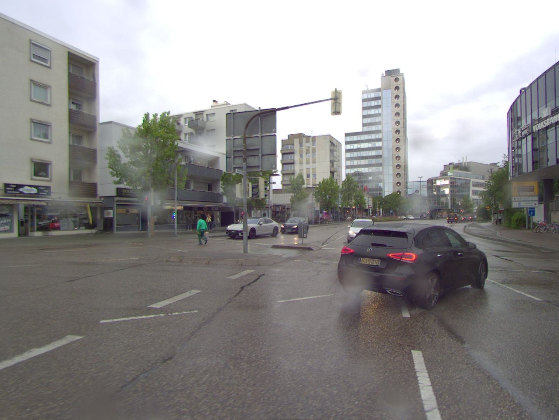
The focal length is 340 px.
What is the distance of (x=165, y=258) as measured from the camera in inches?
447

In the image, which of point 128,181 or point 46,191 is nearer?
point 46,191

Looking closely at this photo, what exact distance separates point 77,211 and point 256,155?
23.3 meters

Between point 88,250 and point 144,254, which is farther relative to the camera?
point 88,250

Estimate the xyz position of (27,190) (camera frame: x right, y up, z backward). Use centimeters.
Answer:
(-1799, 131, -2532)

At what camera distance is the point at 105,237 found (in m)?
20.0

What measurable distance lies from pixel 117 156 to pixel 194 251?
18616 mm

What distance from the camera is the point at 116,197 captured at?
98.8 feet

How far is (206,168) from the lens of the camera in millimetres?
40662

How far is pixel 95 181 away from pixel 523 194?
43.5m

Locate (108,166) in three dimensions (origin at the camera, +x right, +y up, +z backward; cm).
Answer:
(-1322, 326, -2730)

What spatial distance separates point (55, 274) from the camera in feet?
26.9

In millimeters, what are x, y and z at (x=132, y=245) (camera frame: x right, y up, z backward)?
(-6366, -1493, -15256)

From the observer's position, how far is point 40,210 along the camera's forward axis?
29.9 meters

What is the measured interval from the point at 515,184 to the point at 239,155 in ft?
119

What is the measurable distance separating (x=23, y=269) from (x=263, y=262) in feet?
20.2

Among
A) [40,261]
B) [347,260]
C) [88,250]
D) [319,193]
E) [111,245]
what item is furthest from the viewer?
[319,193]

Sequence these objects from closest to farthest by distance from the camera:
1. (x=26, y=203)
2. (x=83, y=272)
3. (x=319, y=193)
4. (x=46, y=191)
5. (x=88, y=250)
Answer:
(x=83, y=272) → (x=88, y=250) → (x=46, y=191) → (x=26, y=203) → (x=319, y=193)

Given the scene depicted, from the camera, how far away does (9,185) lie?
24027 mm

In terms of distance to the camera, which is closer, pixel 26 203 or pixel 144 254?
pixel 144 254

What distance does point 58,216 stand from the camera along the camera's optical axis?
2729 centimetres

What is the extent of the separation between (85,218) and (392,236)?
98.5 feet

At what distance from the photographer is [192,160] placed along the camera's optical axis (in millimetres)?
38363
